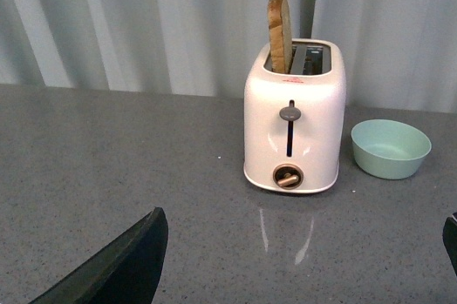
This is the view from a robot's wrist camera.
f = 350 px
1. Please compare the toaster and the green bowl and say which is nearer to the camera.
The toaster.
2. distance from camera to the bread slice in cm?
~43.1 centimetres.
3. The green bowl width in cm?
~11.4 centimetres.
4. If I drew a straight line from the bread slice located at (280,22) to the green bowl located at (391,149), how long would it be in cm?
~29.1 centimetres.
